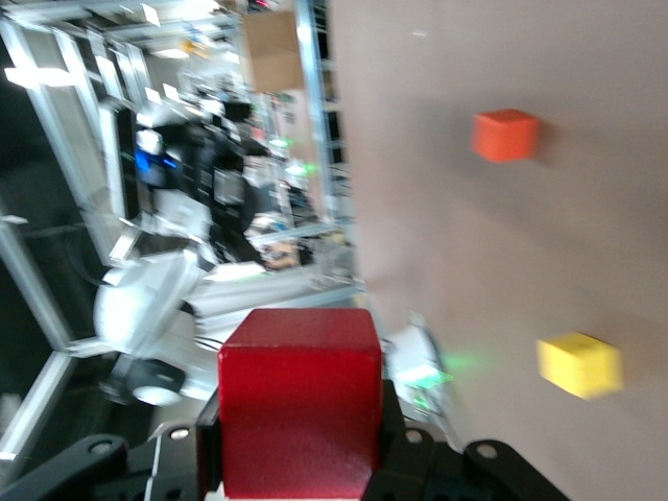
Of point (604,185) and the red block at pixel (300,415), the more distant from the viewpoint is point (604,185).
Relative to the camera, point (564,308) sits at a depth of 49.3 cm.
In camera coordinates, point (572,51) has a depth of 40.2 cm.
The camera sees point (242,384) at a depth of 12.5 cm.
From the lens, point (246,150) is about 40.6 cm away.
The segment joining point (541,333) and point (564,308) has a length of 6.9 cm.
